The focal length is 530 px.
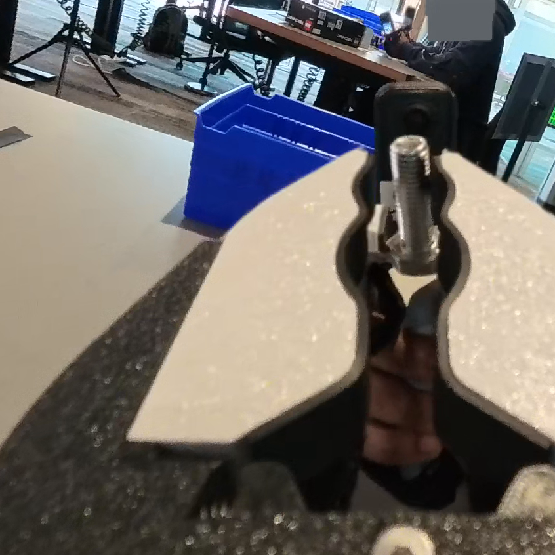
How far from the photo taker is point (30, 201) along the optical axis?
48.4 cm

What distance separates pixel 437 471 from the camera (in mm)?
233

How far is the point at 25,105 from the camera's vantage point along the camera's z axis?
2.186ft

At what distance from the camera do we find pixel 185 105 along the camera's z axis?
360.0cm

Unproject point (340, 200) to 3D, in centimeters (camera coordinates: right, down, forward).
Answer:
(1.3, -1.6, 10.4)

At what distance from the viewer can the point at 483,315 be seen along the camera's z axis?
0.077m

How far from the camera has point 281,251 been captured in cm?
9.5

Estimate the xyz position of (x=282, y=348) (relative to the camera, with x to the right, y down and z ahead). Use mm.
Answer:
(2, 9, 79)

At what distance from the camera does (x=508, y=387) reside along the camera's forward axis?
68 mm

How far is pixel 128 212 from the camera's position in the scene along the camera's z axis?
1.671ft

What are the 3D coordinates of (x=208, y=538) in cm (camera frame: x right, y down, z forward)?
(-0.5, 2.4, 5.8)

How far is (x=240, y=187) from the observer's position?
497 mm
